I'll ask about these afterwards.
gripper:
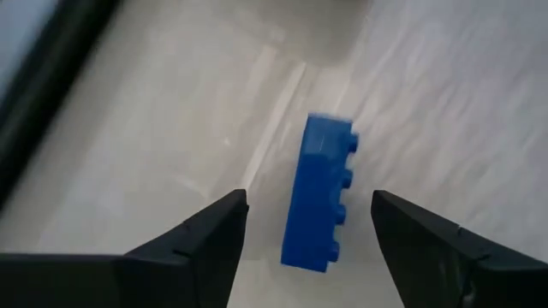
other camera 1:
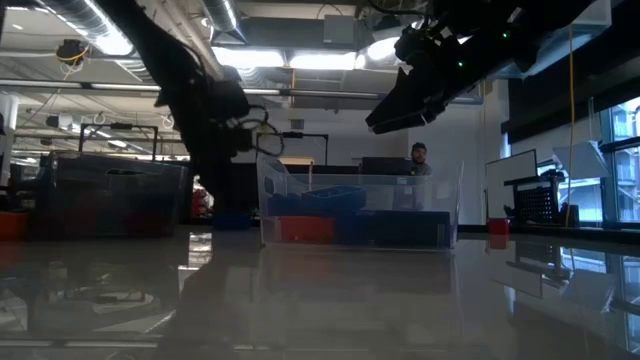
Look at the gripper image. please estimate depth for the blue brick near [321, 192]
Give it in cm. 11.5 centimeters
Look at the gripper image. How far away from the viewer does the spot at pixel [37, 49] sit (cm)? 14.7 centimeters
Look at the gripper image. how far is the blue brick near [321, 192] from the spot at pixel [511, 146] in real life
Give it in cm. 11.5 centimeters
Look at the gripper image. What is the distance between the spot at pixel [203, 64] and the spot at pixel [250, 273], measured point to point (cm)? 12.0 centimeters
